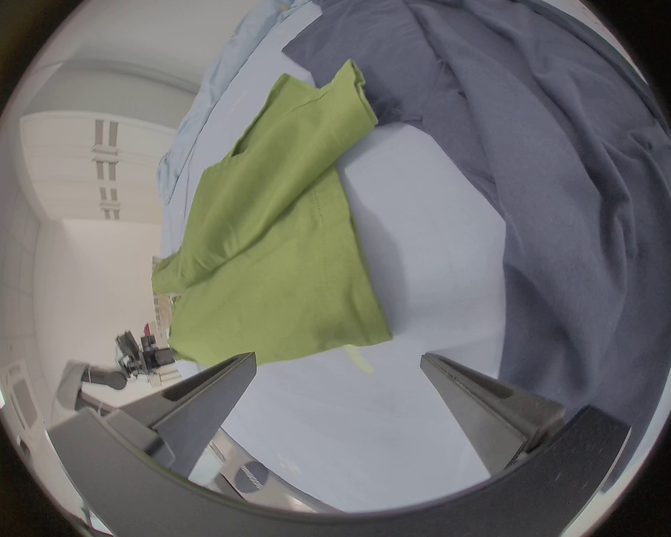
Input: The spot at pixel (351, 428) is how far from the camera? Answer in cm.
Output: I'd estimate 11.2 centimetres.
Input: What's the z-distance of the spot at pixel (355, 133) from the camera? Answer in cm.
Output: Approximately 9.8 centimetres.
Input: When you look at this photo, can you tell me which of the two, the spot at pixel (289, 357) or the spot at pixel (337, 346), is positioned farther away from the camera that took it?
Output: The spot at pixel (289, 357).
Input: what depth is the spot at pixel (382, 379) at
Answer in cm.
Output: 10.1 centimetres from the camera.
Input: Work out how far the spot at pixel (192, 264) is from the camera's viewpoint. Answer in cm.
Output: Somewhere near 18.0 centimetres.
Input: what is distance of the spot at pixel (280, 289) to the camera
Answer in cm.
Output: 13.6 centimetres.
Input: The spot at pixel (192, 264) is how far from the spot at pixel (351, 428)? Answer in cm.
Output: Approximately 23.2 centimetres.
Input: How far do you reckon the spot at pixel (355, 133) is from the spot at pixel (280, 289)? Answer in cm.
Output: 12.1 centimetres or so.
